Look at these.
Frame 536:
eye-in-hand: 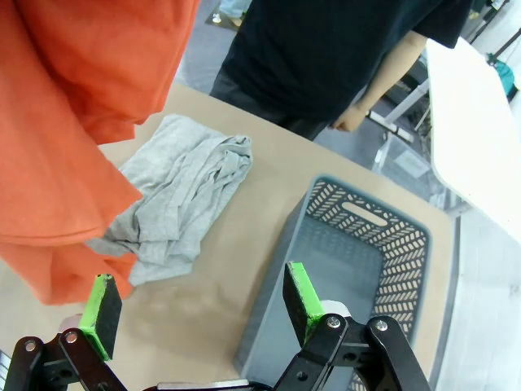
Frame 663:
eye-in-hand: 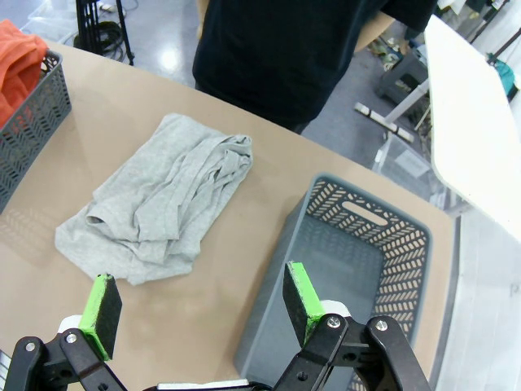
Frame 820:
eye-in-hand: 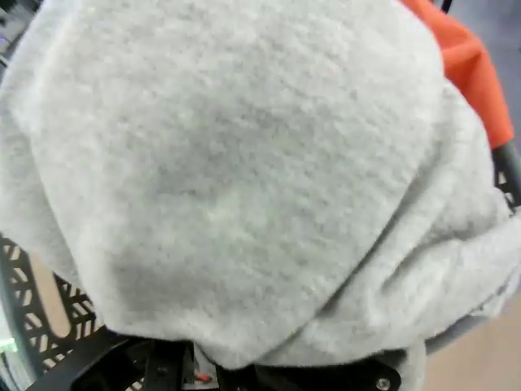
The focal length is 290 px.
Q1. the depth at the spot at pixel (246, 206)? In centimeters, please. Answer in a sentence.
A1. The depth at the spot at pixel (246, 206) is 6.1 cm.

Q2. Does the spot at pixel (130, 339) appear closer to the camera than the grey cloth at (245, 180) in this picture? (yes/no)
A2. no

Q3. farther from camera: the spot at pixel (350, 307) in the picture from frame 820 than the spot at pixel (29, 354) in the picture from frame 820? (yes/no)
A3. no

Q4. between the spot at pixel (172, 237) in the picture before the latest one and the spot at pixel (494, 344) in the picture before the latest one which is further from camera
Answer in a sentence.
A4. Comparing the spot at pixel (494, 344) in the picture before the latest one and the spot at pixel (172, 237) in the picture before the latest one, the more distant object is the spot at pixel (494, 344) in the picture before the latest one.

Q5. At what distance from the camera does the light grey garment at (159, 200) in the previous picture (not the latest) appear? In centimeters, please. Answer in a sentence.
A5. From the look of it, the light grey garment at (159, 200) in the previous picture (not the latest) is 42.0 cm from the camera.

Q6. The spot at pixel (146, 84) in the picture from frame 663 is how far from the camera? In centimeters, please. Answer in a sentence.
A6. The camera's distance to the spot at pixel (146, 84) in the picture from frame 663 comes out to 53.4 cm.

